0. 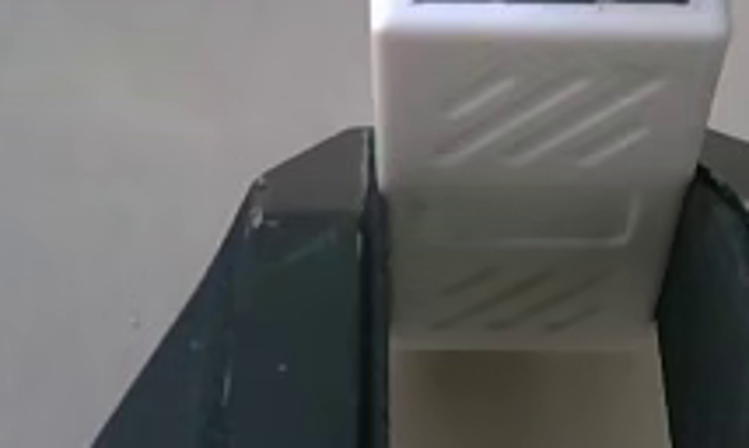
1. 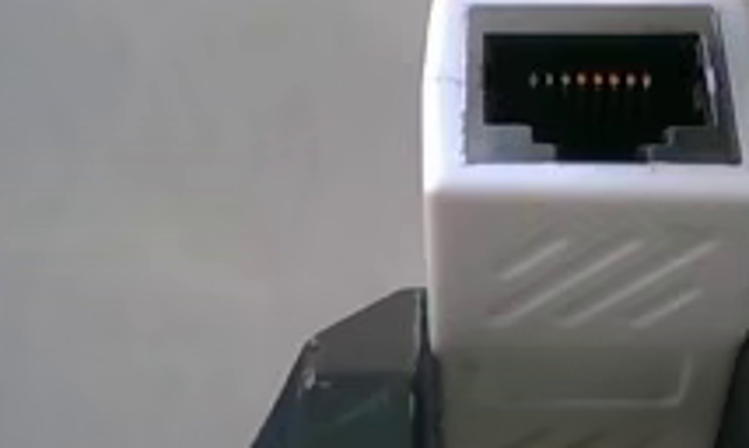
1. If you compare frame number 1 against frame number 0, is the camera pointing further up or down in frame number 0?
down
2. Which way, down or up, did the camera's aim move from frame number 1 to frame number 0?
down
